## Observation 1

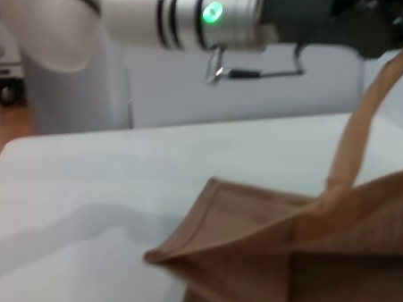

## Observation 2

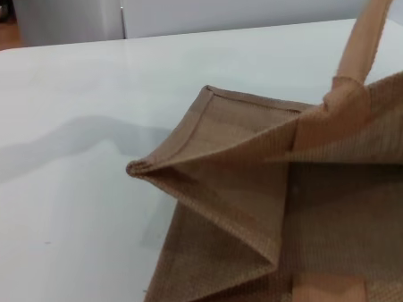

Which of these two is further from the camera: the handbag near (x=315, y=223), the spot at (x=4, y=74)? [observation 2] Farther: the spot at (x=4, y=74)
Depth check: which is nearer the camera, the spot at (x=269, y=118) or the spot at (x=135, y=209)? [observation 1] The spot at (x=135, y=209).
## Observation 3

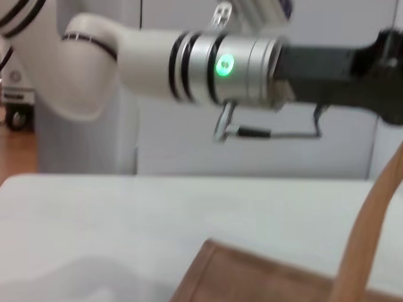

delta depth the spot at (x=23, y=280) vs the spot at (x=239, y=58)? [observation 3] The spot at (x=23, y=280) sits 110mm further back.
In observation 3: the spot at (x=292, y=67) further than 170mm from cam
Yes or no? Yes
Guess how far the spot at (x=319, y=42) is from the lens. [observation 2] It's 765mm away.
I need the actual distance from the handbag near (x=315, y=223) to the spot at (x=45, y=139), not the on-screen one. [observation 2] I'd say 286mm.
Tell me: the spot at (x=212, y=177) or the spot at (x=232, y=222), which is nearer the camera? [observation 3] The closer one is the spot at (x=232, y=222).
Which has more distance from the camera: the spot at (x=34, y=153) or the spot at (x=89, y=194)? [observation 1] The spot at (x=34, y=153), I'd say.
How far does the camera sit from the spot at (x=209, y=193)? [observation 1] 594mm from the camera.
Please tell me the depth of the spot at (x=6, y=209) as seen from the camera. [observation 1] Maybe 607mm.
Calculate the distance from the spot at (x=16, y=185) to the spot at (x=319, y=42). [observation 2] approx 476mm
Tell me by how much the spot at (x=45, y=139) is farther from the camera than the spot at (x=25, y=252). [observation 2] Looks like 149mm.
